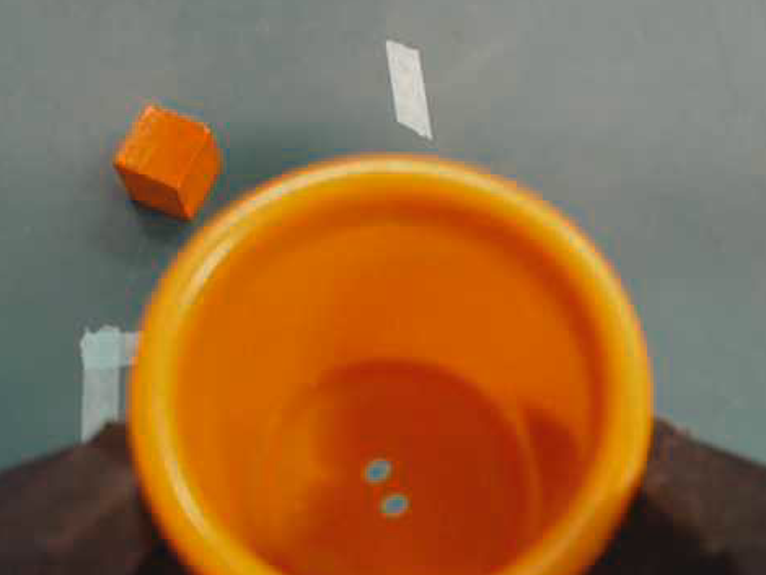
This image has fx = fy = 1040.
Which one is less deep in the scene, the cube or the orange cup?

the orange cup

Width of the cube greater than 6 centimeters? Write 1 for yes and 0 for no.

0

